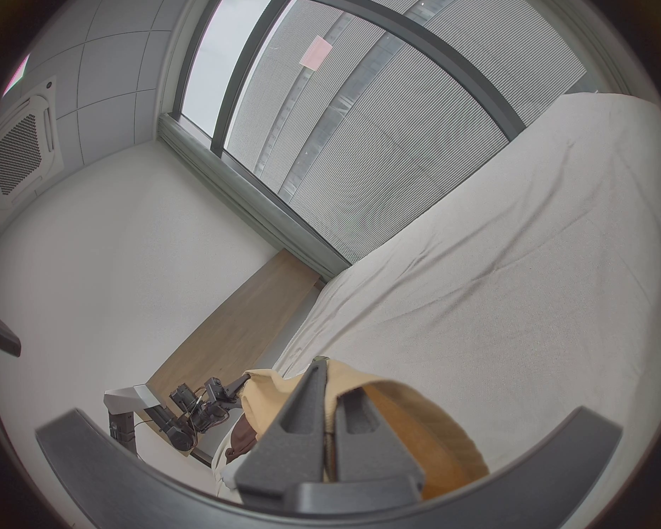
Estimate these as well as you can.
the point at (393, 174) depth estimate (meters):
0.99
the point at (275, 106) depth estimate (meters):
1.00
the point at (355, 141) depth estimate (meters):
0.97
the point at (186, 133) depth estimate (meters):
1.16
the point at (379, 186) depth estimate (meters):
1.06
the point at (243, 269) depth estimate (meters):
1.28
